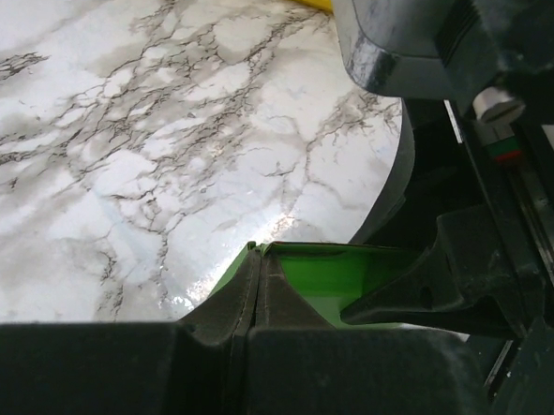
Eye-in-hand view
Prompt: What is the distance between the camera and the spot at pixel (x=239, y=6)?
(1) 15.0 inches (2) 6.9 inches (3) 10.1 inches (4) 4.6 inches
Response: (1)

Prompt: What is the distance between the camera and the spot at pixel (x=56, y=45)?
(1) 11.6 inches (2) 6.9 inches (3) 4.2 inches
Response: (1)

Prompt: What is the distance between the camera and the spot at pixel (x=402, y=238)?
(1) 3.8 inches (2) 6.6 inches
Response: (2)

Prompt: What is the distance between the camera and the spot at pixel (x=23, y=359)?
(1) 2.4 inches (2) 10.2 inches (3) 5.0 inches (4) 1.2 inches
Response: (4)

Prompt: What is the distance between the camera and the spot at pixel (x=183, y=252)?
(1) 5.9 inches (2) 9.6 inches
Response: (2)

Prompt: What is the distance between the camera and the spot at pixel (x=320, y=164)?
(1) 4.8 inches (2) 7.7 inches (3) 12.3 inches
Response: (3)

